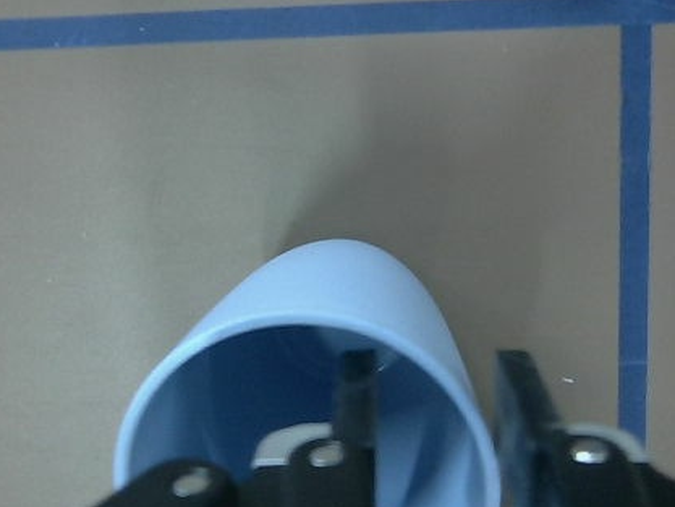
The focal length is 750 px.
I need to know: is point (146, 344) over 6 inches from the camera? yes
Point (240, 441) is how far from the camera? about 7.9 inches
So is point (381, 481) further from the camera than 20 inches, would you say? no
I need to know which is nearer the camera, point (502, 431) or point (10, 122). point (502, 431)
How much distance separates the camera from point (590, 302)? about 9.4 inches
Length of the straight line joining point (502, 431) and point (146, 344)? about 5.6 inches
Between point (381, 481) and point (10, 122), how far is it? about 6.3 inches
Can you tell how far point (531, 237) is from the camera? about 9.3 inches
